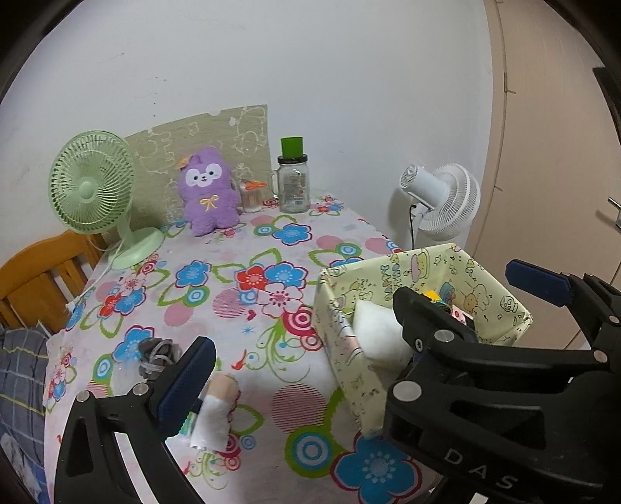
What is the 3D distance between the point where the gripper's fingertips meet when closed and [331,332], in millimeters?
89

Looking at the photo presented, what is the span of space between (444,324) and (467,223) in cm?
72.4

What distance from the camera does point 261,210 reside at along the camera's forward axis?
0.611 m

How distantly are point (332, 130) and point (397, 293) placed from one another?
0.679 m

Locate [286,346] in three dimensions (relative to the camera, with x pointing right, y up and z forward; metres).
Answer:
(-0.033, -0.093, 0.285)

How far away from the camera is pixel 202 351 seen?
0.324ft

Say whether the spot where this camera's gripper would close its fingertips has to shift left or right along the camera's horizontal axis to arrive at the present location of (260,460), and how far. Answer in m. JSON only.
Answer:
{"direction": "left", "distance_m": 0.050}

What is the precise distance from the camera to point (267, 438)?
192 mm

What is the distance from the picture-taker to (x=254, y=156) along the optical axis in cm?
59.7

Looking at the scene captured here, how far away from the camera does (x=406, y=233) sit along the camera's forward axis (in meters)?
1.002

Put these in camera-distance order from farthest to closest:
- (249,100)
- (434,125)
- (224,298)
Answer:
1. (434,125)
2. (249,100)
3. (224,298)

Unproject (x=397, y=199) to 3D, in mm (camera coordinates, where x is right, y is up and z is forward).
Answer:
(331, 281, 873)

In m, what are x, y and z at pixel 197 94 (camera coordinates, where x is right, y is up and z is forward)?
(-0.295, 0.451, 0.432)

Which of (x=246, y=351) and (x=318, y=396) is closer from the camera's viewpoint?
(x=318, y=396)

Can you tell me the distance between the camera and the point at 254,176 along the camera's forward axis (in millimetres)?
630

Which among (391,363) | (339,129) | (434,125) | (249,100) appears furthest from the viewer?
(434,125)

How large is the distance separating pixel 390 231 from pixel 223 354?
85.3 cm

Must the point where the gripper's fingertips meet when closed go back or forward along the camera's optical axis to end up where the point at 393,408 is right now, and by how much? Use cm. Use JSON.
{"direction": "back", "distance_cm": 8.1}

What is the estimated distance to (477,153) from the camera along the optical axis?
0.876 m

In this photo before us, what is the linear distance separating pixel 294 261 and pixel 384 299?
192mm

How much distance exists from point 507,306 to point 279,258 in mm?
372

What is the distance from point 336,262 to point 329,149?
0.435 meters

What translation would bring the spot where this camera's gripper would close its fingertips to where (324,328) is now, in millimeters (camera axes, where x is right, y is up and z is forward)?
(12, -24, 109)

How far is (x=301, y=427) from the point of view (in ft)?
0.666

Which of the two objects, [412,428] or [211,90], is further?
[211,90]

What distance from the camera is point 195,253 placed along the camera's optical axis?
0.462m

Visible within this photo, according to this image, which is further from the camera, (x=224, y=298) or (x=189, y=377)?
(x=224, y=298)
